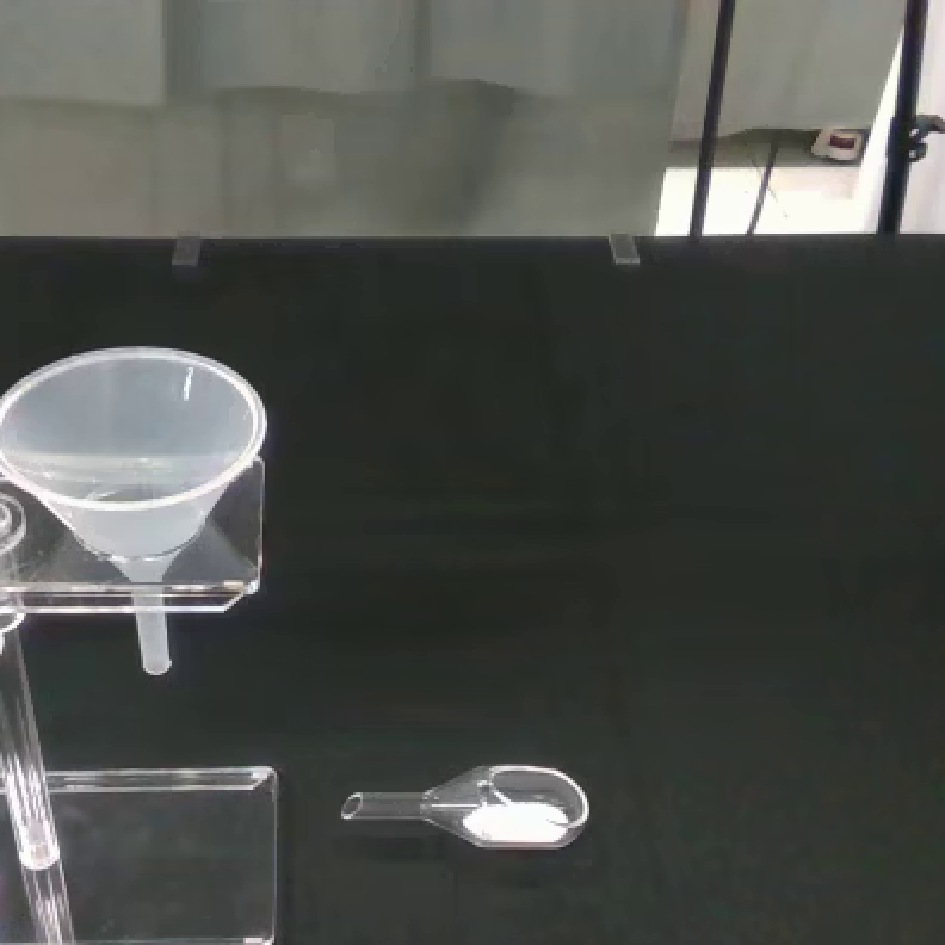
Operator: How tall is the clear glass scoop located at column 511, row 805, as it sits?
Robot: About 0.018 meters
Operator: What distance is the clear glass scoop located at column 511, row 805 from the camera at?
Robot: About 0.632 meters
